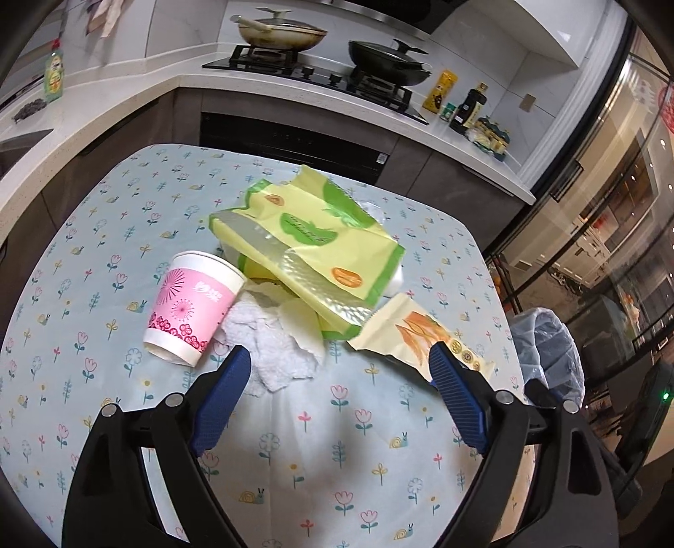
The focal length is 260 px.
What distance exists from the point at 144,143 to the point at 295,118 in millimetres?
426

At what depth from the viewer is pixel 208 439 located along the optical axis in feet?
0.21

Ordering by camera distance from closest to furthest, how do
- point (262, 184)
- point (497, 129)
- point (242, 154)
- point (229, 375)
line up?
point (229, 375)
point (262, 184)
point (242, 154)
point (497, 129)

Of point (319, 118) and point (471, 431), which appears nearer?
point (471, 431)

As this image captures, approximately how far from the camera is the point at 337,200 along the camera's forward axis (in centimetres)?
24.0

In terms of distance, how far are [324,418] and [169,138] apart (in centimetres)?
84.2

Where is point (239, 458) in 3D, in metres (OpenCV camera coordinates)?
(-0.076, 0.143, 0.152)

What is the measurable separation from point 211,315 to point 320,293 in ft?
0.28

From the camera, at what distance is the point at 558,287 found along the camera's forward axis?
7.871 feet

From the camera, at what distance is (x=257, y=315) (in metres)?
0.20

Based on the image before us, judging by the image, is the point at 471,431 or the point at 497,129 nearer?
the point at 471,431

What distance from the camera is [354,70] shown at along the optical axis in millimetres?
800

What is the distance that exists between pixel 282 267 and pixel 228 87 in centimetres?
66.7

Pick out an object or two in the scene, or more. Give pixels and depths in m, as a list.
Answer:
- flowered table (126, 236): 0.232 m
- cream snack wrapper (415, 334): 0.240 m
- yellow-green bag (312, 249): 0.176 m
- pink paper cup (192, 305): 0.167 m

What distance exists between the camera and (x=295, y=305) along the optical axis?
21.1cm

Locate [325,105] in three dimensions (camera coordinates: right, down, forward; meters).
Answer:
(-0.034, -0.453, 0.595)

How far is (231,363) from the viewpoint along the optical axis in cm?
9.2

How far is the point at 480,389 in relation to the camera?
0.07 metres
